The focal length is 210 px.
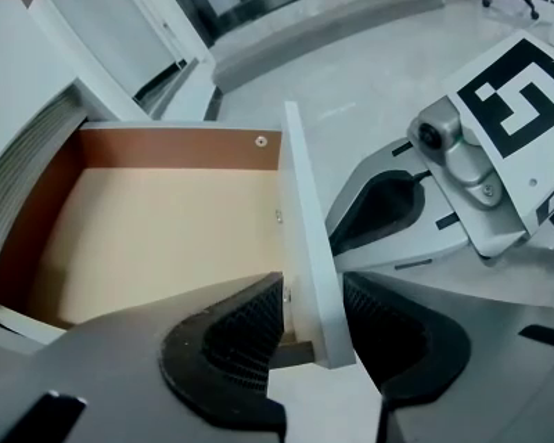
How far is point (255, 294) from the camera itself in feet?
0.294

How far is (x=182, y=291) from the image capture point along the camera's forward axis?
0.529ft

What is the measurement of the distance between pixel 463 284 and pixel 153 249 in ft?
1.790

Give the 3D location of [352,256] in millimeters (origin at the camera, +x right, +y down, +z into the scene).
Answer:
(50, 25, 139)

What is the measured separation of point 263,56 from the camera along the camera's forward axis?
1.180 meters

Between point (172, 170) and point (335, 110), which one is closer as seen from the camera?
point (172, 170)

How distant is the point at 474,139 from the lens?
0.231ft

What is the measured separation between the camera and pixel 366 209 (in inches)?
5.98

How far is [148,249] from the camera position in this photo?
6.59 inches

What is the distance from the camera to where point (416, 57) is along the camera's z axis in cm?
67.5

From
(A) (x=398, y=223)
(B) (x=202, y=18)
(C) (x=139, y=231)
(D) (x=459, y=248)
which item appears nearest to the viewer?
(D) (x=459, y=248)

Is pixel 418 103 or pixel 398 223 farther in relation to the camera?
pixel 418 103

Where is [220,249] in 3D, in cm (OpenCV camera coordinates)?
(-4.3, 2.3, 16.7)

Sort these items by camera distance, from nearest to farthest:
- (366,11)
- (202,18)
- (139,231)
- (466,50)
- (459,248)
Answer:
(459,248), (139,231), (466,50), (366,11), (202,18)

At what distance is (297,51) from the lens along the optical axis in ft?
3.764

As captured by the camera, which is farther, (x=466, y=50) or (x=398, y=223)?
(x=466, y=50)

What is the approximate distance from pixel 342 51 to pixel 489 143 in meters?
1.380

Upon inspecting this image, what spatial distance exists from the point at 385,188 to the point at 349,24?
5.185ft

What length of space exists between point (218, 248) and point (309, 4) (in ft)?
6.321

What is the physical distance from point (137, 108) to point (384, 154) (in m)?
0.929

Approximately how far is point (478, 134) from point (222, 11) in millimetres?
2064

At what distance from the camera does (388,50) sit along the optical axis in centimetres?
78.4

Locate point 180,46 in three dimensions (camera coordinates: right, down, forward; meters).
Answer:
(-0.756, -1.201, 1.134)
